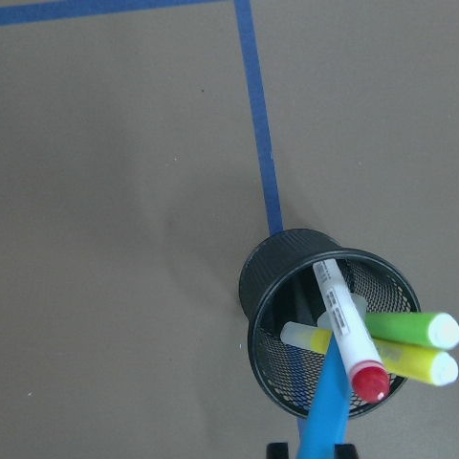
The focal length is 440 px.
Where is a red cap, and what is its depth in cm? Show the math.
Pixel: (370, 382)
Endpoints: (359, 396), (384, 370)
Apparent size = sqrt((384 - 359)**2 + (396 - 370)**2) = 36 px
Real size ~ 1.3 cm
Depth = focal length * real size / apparent size = 440 * 1.3 / 36 = 15.9 cm
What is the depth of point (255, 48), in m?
0.284
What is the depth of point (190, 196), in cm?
29.1
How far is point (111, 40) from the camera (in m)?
0.270
